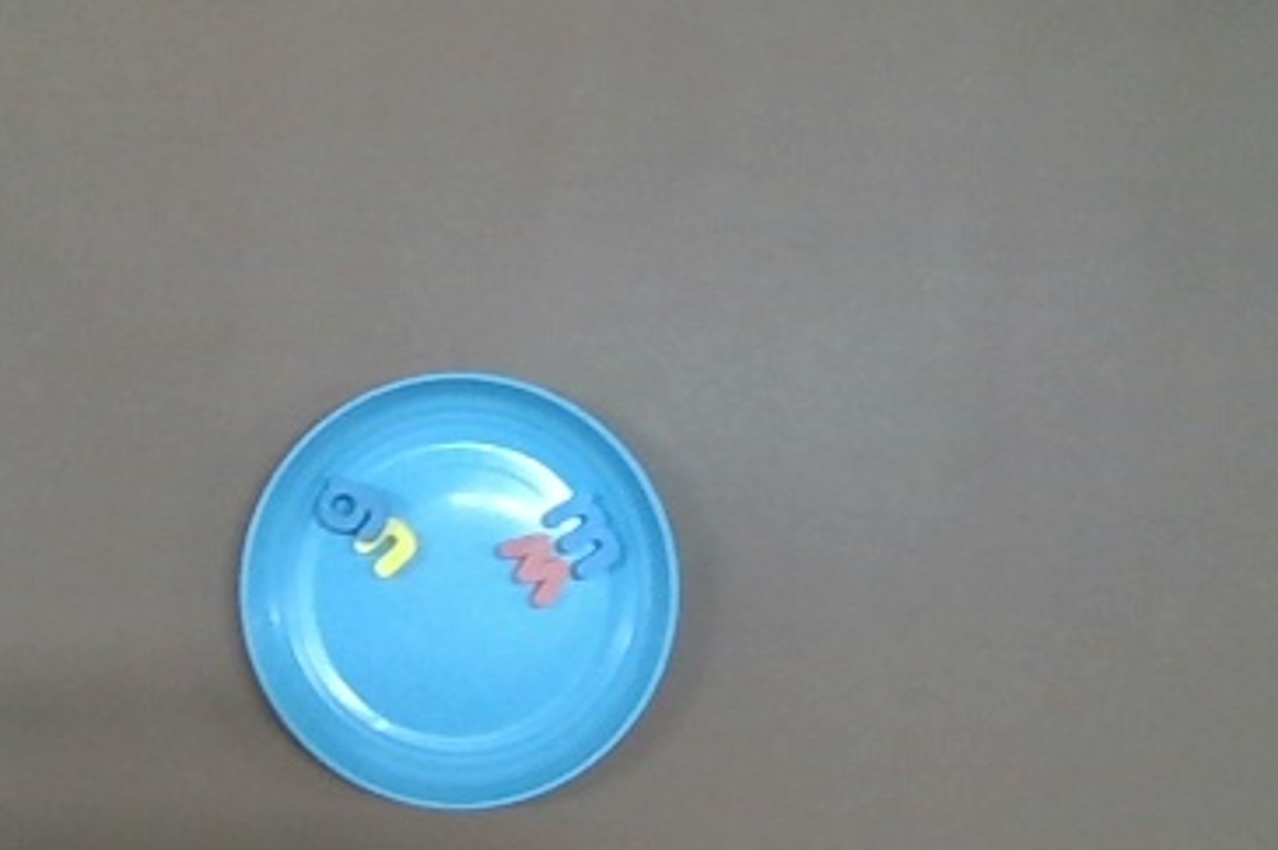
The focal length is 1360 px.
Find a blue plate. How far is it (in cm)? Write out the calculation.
Location: (456, 557)
Edges: (239, 591), (677, 591)
Apparent span = 677 - 239 = 438 px
Actual span ≈ 19.8 cm
Distance = focal length · actual span / apparent span = 1360 · 19.8 / 438 = 61.5 cm
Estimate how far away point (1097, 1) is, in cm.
62.4
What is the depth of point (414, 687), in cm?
63.0
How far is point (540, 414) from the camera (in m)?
0.619
